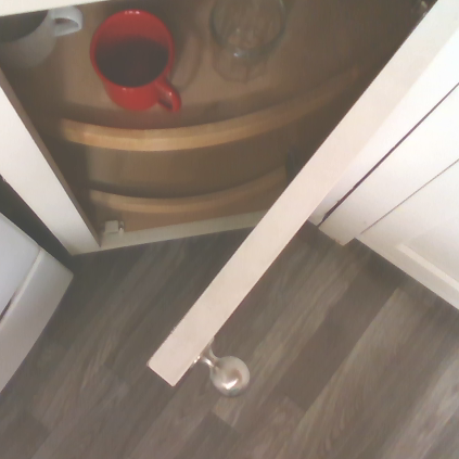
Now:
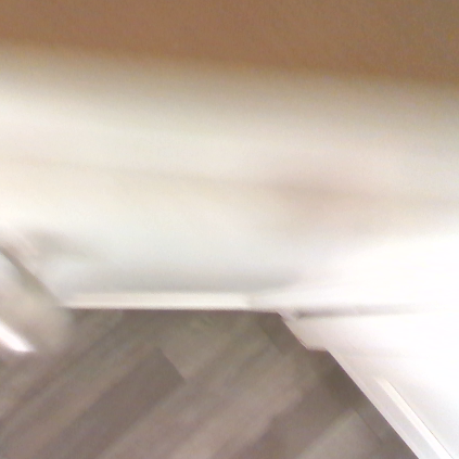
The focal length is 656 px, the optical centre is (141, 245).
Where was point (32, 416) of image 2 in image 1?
[135, 345]
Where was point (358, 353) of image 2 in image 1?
[372, 228]
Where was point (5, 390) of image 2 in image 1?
[111, 329]
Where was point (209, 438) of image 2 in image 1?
[280, 335]
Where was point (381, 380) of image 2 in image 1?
[398, 246]
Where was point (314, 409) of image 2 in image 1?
[362, 294]
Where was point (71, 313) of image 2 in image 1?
[146, 261]
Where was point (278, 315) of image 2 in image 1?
[310, 223]
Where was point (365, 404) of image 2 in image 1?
[406, 280]
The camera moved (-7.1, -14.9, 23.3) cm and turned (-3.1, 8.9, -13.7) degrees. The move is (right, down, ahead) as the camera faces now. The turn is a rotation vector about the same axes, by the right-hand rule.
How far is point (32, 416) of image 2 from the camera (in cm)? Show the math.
Match in image 1: (135, 345)
Lens distortion: small
Without the rotation = (135, 345) rotated by (3.1, -8.9, 13.7) degrees = (14, 294)
Parallax in y = 294 - 416 = -122 px
Pixels from centre = 294 - 245 = 49 px
Depth = (focal length * move down - pixels from centre * move ahead) / parallax = (656 * (-14.9) - 49 * 23.3) / (-122) = (-9774.4 - 1141.7) / (-122) = -10916.1 / (-122) = 89.5 cm
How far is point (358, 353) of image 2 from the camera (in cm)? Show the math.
Match in image 1: (372, 228)
Lens distortion: small
Without the rotation = (372, 228) rotated by (3.1, -8.9, 13.7) degrees = (265, 235)
Parallax in y = 235 - 353 = -118 px
Pixels from centre = 235 - 245 = -10 px
Depth = (focal length * move down - pixels from centre * move ahead) / parallax = (656 * (-14.9) - (-10) * 23.3) / (-118) = (-9774.4 - (-233)) / (-118) = -9541.4 / (-118) = 80.9 cm
